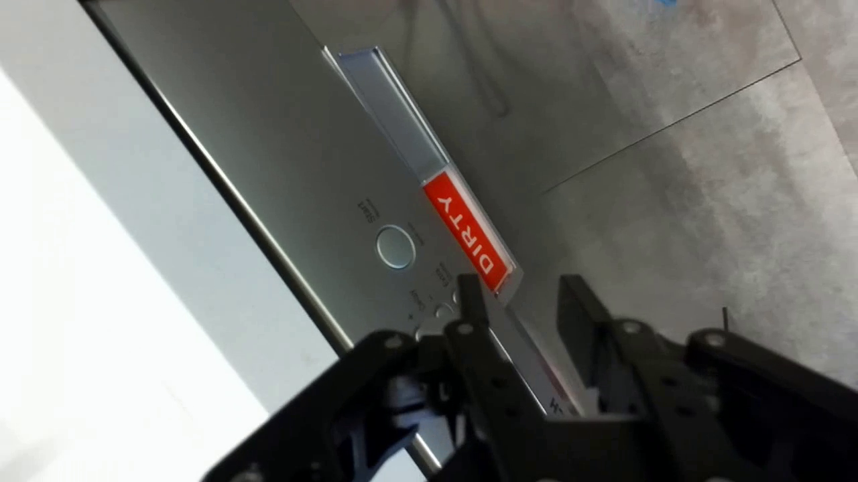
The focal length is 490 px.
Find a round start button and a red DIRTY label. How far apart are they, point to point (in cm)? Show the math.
Round start button: at (395, 247), depth ≈ 23.4 cm
Red DIRTY label: at (467, 231), depth ≈ 29.4 cm
Difference in the image plane ≈ 4.0 cm
Depth difference = 29.4 − 23.4 = 6.0 cm
Straight-line distance = √(difference in the image plane² + depth difference²) = √(4.0² + 6.0²) = 7.2 cm
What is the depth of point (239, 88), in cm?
21.0
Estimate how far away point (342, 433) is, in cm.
9.3
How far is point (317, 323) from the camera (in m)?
0.200
